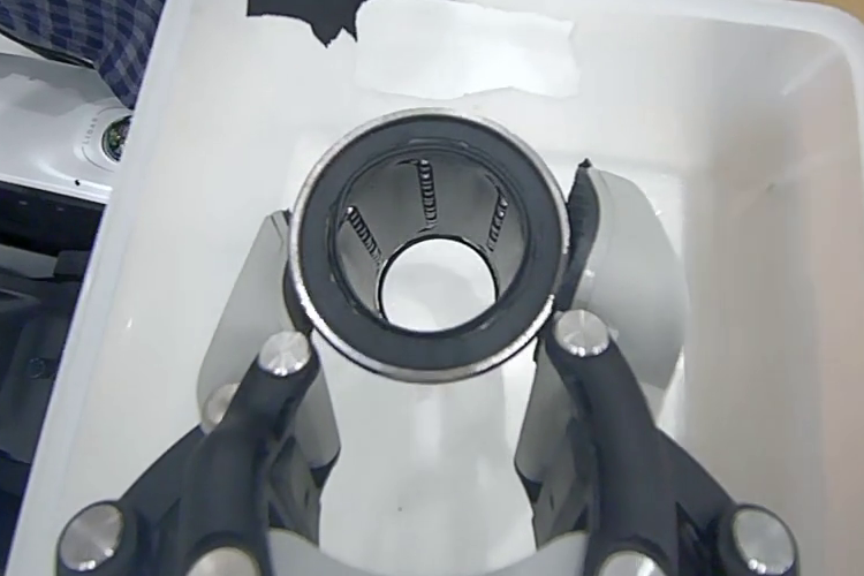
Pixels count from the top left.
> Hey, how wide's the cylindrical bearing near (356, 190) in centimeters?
5.2 cm
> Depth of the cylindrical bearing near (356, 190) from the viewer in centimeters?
11.1 cm
